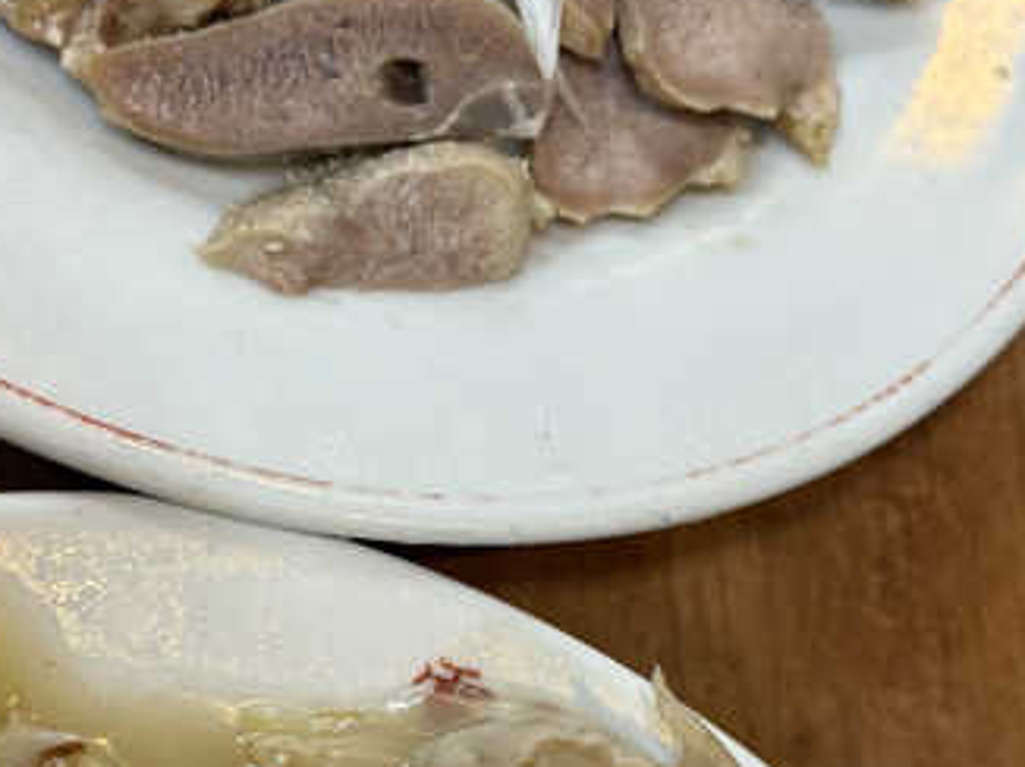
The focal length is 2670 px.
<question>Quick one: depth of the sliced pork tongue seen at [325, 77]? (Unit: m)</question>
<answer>0.384</answer>
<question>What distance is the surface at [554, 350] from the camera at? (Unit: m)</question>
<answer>0.372</answer>
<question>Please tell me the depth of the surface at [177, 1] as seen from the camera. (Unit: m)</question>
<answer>0.380</answer>
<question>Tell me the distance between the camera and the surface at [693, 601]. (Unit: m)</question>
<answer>0.387</answer>
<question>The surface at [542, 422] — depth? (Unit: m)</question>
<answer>0.362</answer>
